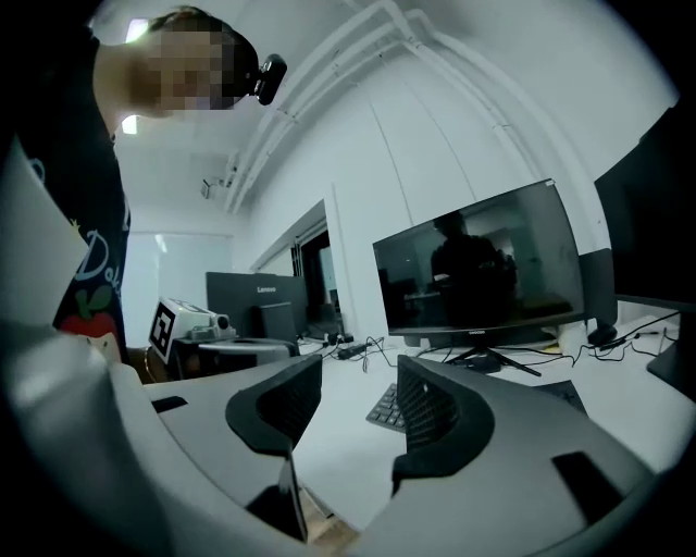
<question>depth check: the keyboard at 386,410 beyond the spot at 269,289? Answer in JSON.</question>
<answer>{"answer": false}</answer>
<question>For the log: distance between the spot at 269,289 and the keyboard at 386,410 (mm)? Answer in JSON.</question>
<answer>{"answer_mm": 659}</answer>
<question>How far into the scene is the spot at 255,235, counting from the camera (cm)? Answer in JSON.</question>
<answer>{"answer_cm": 235.0}</answer>
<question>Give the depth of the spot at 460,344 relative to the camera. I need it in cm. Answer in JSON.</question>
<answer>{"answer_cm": 50.1}</answer>
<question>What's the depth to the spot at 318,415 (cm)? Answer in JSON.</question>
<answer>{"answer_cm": 33.0}</answer>
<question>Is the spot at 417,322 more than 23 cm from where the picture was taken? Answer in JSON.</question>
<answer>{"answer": true}</answer>
